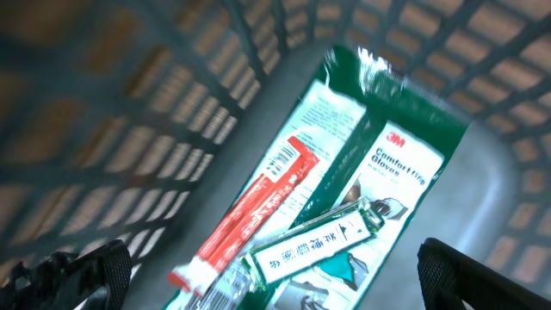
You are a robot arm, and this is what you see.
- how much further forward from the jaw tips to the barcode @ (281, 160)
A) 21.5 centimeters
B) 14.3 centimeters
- B
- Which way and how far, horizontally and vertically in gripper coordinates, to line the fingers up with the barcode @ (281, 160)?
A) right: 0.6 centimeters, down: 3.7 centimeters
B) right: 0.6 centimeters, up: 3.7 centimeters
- A
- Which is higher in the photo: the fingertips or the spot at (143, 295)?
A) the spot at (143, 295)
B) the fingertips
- B
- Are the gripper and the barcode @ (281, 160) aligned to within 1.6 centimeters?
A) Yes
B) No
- B
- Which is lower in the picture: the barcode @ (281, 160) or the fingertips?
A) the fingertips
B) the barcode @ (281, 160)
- A
